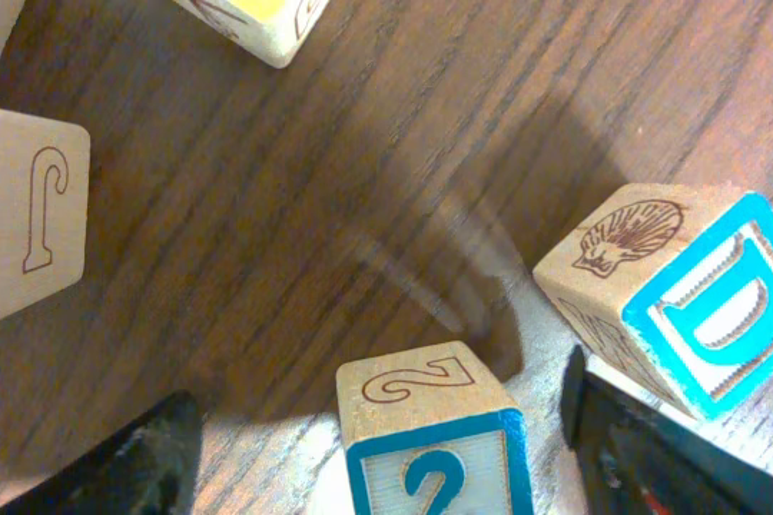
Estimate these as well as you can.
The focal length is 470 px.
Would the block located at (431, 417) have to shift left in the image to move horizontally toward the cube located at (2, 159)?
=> yes
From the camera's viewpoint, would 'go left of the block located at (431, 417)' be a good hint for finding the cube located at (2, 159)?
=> yes
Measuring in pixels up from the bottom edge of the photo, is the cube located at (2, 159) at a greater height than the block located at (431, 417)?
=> yes
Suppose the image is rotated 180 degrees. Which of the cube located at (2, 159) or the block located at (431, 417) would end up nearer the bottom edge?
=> the cube
